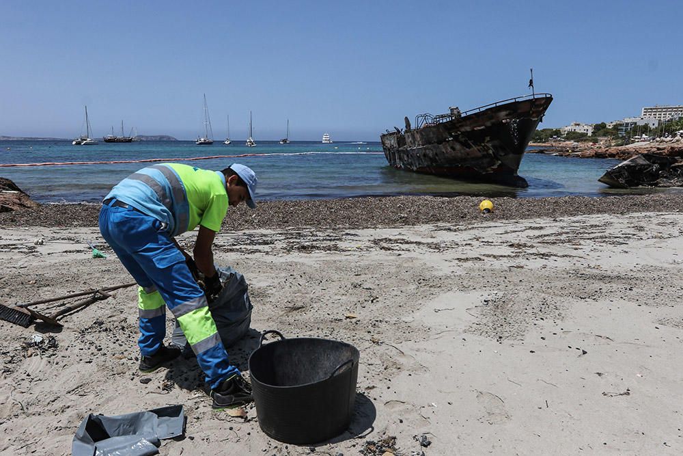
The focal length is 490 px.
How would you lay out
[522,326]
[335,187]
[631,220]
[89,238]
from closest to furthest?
[522,326], [89,238], [631,220], [335,187]

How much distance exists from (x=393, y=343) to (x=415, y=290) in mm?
1271

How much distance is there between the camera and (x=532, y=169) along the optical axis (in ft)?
118

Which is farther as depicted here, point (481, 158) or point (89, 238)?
point (481, 158)

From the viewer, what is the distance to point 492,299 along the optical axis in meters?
4.62

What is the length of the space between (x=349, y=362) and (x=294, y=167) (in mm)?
33849

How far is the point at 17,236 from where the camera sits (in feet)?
26.3

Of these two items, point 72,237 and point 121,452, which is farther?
point 72,237

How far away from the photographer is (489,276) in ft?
17.7

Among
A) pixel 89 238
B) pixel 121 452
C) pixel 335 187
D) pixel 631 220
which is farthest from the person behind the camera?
pixel 335 187

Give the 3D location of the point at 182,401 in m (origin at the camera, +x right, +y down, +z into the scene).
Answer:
(-0.96, 1.05, 2.99)

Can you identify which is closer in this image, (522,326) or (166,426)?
(166,426)

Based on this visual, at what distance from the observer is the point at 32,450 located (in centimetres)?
252

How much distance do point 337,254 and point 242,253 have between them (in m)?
1.31

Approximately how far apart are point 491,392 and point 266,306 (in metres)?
2.19

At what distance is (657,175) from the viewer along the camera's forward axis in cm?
2228

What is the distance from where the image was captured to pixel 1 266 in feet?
18.6

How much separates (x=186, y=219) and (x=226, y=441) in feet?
4.22

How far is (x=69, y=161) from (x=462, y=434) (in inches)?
1791

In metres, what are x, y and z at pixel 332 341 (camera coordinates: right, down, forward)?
(-0.05, 0.65, 2.83)

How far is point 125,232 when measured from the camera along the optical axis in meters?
2.77

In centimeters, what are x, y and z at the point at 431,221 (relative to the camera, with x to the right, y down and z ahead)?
(184, -13, 1002)

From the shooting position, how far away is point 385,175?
28891 mm
